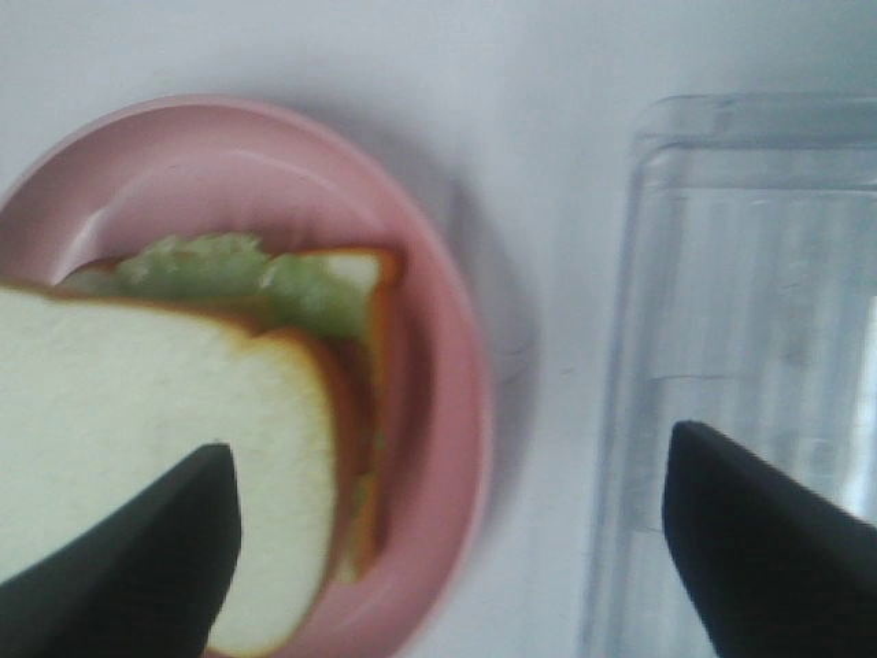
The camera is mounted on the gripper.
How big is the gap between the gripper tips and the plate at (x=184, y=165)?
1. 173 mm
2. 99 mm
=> 1
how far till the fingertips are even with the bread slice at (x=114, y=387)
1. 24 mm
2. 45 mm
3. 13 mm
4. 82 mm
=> 4
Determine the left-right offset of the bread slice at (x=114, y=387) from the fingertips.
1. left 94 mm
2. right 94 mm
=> 1
